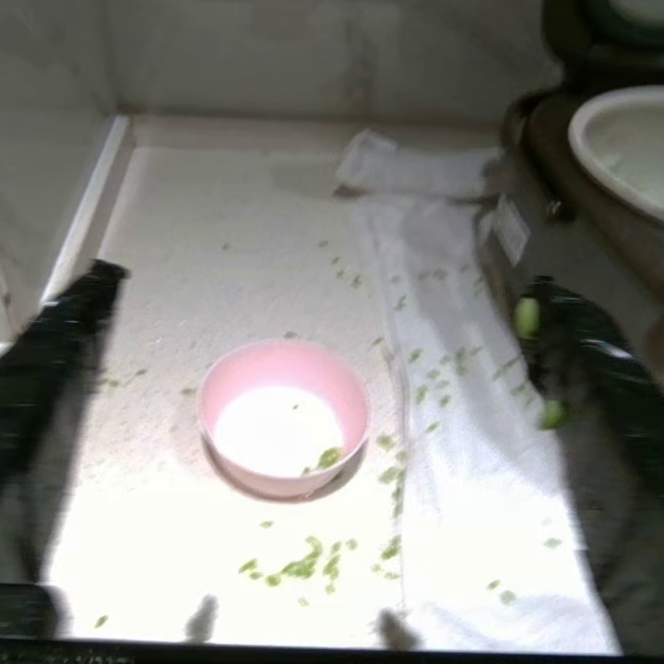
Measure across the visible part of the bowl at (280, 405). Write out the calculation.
True span ≈ 12.3 cm
Endpoints: (250, 345), (321, 487)
Apparent span = √((321 − 250)² + (487 − 345)²) = 159 px
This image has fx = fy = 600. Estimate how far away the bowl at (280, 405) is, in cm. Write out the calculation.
Distance from the camera = focal length × true span ÷ apparent span = 600 × 12.3 ÷ 159 = 46.4 cm
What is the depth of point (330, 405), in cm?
47.2
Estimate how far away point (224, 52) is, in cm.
71.5
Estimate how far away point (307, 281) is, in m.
0.592
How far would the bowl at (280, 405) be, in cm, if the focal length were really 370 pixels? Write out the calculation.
Distance from the camera = focal length × true span ÷ apparent span = 370 × 12.3 ÷ 159 = 28.6 cm
